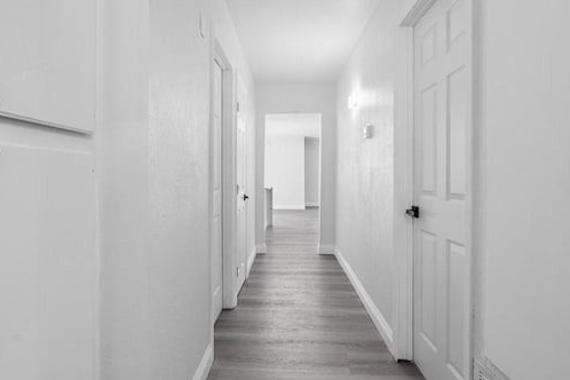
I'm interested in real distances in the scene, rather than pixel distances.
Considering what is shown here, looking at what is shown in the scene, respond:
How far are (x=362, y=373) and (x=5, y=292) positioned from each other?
1.94m

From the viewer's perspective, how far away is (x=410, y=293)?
2.32 meters

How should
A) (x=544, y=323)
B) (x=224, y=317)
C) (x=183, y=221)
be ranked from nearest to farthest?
1. (x=544, y=323)
2. (x=183, y=221)
3. (x=224, y=317)

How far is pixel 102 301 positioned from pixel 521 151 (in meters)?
1.39

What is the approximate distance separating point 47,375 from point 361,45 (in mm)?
3533

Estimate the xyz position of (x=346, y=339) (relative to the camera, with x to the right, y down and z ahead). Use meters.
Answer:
(0.42, 1.04, 2.61)

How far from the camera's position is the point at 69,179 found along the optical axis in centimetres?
99

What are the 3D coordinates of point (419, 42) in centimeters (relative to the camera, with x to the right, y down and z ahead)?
(78, -87, 218)

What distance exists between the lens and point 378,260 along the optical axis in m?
2.87

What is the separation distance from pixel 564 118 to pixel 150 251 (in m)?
1.25

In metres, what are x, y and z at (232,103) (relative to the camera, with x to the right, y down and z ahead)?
(-0.46, -0.76, 3.13)

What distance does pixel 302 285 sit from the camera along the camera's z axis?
3.85 meters

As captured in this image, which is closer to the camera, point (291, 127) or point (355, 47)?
point (355, 47)

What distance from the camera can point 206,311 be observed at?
2.11 meters

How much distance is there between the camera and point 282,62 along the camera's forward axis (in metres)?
4.37

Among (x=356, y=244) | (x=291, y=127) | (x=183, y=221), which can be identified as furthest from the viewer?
(x=291, y=127)

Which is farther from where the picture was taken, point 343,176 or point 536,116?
point 343,176

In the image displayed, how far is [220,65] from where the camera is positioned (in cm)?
298

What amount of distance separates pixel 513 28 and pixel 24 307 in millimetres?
1562

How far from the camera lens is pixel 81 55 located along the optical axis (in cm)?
103

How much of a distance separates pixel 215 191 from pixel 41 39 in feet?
6.70

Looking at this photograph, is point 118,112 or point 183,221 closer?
point 118,112

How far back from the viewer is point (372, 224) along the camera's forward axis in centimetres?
307
